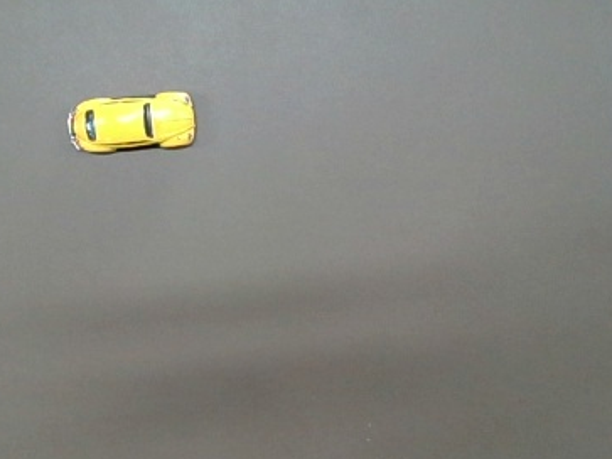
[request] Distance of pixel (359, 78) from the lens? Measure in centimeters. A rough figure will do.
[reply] about 59 centimeters
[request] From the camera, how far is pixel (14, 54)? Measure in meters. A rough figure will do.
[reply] about 0.55 meters
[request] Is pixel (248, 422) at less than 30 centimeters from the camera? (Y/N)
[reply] N
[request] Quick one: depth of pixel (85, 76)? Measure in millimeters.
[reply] about 559 millimeters
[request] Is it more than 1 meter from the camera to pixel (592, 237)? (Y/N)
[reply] N
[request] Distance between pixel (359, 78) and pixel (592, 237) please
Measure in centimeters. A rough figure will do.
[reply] about 26 centimeters
